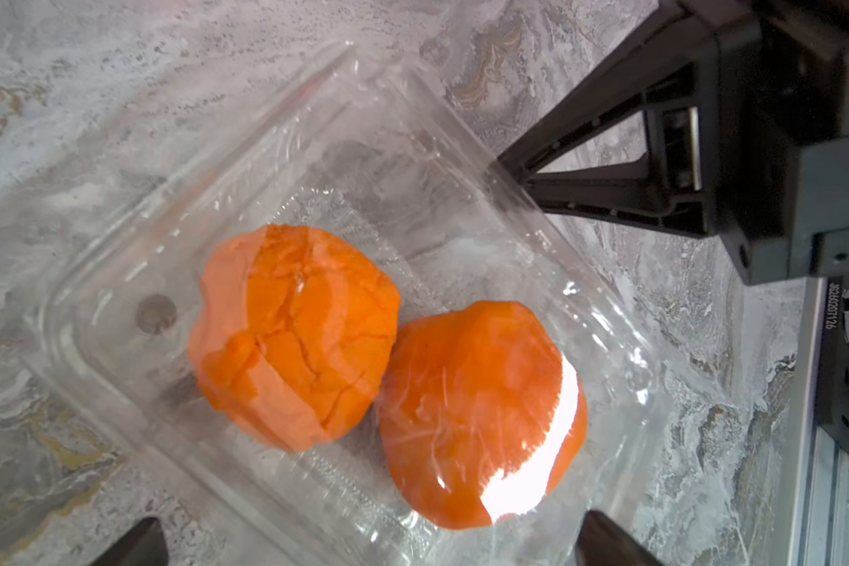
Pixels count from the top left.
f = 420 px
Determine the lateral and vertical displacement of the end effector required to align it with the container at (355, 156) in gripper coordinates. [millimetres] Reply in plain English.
In the gripper's frame, pointing the fingers straight at the container at (355, 156) calls for a shift of 9 mm left and 52 mm up.
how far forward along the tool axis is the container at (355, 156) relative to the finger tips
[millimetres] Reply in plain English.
Along where the gripper points, the separation between its tips and the container at (355, 156) is 147 mm.
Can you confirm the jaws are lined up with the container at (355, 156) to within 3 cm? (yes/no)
No
